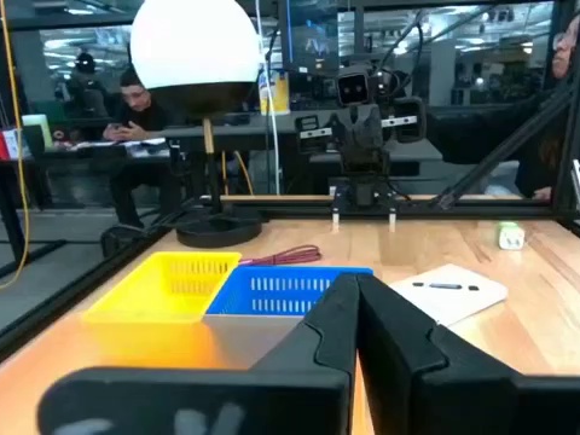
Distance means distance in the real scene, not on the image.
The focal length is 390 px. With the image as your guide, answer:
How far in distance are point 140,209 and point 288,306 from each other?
3371 mm

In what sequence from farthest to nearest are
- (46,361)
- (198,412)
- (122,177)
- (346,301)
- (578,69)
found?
(122,177) → (578,69) → (46,361) → (346,301) → (198,412)

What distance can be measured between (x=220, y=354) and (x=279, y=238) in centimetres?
35.0

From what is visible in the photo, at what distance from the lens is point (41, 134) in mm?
2217

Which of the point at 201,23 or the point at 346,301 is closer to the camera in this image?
the point at 346,301

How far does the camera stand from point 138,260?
2.050 ft

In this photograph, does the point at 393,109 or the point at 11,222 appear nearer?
the point at 393,109

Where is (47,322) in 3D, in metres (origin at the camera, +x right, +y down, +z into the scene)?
(-0.275, 0.119, 0.454)

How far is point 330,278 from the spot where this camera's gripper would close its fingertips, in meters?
0.325

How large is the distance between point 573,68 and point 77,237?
3.551 m

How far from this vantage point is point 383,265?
1.839 feet

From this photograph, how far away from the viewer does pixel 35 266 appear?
113.61 inches

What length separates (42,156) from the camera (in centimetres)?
220.7

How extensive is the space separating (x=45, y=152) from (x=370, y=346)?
8.372 ft

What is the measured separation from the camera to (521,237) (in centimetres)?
58.3

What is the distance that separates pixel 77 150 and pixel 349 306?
2452 millimetres

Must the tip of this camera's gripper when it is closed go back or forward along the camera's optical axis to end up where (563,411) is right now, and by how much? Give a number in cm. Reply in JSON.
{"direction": "back", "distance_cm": 7.5}

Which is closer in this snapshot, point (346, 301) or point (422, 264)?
point (346, 301)

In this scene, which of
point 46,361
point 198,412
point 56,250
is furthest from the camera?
point 56,250

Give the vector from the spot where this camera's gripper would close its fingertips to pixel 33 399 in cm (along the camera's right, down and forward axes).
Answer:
(-23.5, 13.6, 23.3)

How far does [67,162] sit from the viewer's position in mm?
2205

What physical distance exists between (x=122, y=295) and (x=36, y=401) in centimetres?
11.6

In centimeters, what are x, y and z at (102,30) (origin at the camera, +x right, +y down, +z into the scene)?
(-165.5, -165.0, 353.2)

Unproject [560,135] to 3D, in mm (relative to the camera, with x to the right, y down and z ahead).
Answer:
(487, -147, 677)

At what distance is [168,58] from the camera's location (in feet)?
1.840

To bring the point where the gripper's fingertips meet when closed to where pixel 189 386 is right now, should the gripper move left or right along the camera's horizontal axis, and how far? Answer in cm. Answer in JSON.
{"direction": "left", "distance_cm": 2.5}

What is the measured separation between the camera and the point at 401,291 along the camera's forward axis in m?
0.454
